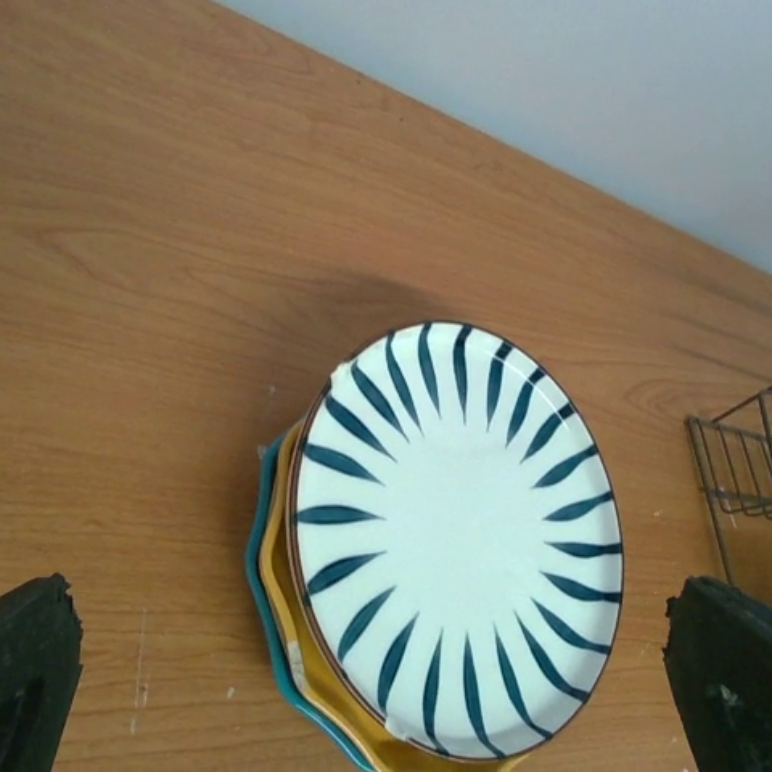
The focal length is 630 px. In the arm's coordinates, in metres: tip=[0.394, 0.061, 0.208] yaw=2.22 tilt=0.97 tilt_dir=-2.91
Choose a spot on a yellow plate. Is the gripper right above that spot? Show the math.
Yellow plate: pixel (316, 682)
Where the gripper would land: (120, 650)
Offset right in the picture: about 0.068 m
Offset up in the picture: about -0.013 m
Picture right, in the arm's axes = (cos(yaw), sin(yaw)) = (cos(2.22), sin(2.22)) = (-0.605, 0.797)
Picture up, in the arm's axes = (-sin(yaw), cos(yaw)) = (-0.797, -0.605)
Move = offset right * picture right + offset up * picture up = 0.068 * (-0.605, 0.797) + (-0.013) * (-0.797, -0.605) = (-0.031, 0.062) m
Goal = tip + move = (0.394, 0.061) + (-0.031, 0.062) = (0.363, 0.123) m
Length of the move = sqrt((-0.031)^2 + 0.062^2) = 0.069 m
Lined up (within 0.02 m)? 0.069 >= 0.02, so no
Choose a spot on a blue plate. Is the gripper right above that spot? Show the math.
Blue plate: pixel (280, 666)
Where the gripper would land: (120, 650)
Offset right in the picture: about 0.060 m
Offset up in the picture: about -0.007 m
Picture right, in the arm's axes = (cos(yaw), sin(yaw)) = (cos(2.22), sin(2.22)) = (-0.605, 0.797)
Picture up, in the arm's axes = (-sin(yaw), cos(yaw)) = (-0.797, -0.605)
Move = offset right * picture right + offset up * picture up = 0.060 * (-0.605, 0.797) + (-0.007) * (-0.797, -0.605) = (-0.031, 0.052) m
Goal = tip + move = (0.394, 0.061) + (-0.031, 0.052) = (0.363, 0.113) m
Length of the move = sqrt((-0.031)^2 + 0.052^2) = 0.061 m
Lined up (within 0.02 m)? 0.061 >= 0.02, so no
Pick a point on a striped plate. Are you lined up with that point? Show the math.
Striped plate: pixel (455, 542)
Where the gripper would land: (120, 650)
Offset right in the picture: about 0.140 m
Offset up in the picture: about 0.048 m
Picture right, in the arm's axes = (cos(yaw), sin(yaw)) = (cos(2.22), sin(2.22)) = (-0.605, 0.797)
Picture up, in the arm's axes = (-sin(yaw), cos(yaw)) = (-0.797, -0.605)
Move = offset right * picture right + offset up * picture up = 0.140 * (-0.605, 0.797) + 0.048 * (-0.797, -0.605) = (-0.123, 0.083) m
Goal = tip + move = (0.394, 0.061) + (-0.123, 0.083) = (0.271, 0.144) m
Length of the move = sqrt((-0.123)^2 + 0.083^2) = 0.148 m
Lined up (within 0.02 m)? 0.148 >= 0.02, so no
